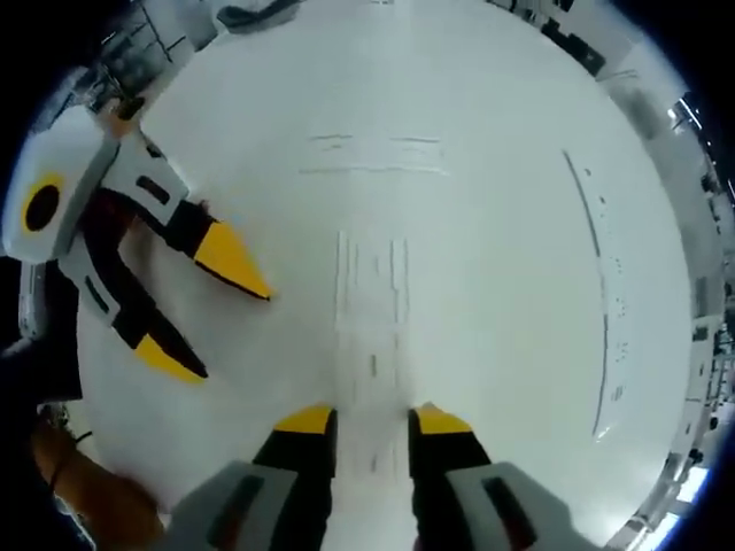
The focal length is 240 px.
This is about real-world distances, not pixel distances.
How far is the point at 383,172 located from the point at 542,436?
22.9cm

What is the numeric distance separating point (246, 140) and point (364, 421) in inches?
8.88

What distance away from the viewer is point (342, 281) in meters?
0.14

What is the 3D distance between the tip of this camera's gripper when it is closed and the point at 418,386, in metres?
0.02

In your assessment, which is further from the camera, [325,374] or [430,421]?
[325,374]

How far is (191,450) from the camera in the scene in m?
0.11

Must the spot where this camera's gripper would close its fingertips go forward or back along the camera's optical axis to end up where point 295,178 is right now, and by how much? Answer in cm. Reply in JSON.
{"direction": "forward", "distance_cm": 2.0}

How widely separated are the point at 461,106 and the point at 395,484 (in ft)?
1.02

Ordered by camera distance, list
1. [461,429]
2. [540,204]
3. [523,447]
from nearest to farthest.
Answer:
1. [461,429]
2. [523,447]
3. [540,204]

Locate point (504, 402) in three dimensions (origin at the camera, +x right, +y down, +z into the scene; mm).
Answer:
(88, 72, 129)

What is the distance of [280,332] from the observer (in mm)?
131

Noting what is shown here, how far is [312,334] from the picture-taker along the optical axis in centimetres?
13.2

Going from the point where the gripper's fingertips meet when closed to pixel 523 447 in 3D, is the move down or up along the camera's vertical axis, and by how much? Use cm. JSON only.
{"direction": "down", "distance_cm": 5.8}

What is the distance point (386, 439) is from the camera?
124 mm

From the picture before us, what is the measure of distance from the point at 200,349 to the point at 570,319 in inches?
10.45

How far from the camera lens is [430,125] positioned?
161 millimetres

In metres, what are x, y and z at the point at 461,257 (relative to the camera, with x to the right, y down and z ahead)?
(0.056, -0.021, 0.143)

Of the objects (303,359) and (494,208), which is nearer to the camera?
(303,359)

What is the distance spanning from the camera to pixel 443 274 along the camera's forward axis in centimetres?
14.1

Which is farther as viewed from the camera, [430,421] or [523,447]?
[523,447]

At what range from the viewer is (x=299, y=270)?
13.8cm

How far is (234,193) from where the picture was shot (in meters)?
0.14

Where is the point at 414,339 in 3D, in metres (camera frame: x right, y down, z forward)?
(0.025, 0.027, 0.134)

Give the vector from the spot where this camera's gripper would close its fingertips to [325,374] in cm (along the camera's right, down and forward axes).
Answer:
(-3.6, -0.9, 0.1)

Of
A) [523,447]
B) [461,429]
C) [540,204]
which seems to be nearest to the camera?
[461,429]
